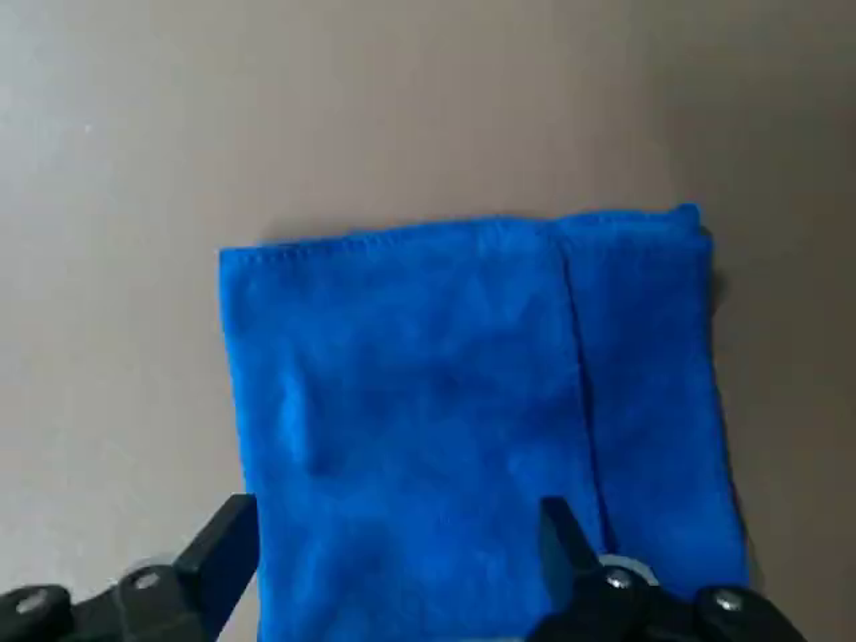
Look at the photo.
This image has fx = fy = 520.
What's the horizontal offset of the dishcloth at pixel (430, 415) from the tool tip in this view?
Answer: Right by 0.9cm
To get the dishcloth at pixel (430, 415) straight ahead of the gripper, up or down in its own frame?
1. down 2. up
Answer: 2. up
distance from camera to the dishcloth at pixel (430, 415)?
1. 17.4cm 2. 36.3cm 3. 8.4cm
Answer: 1. 17.4cm
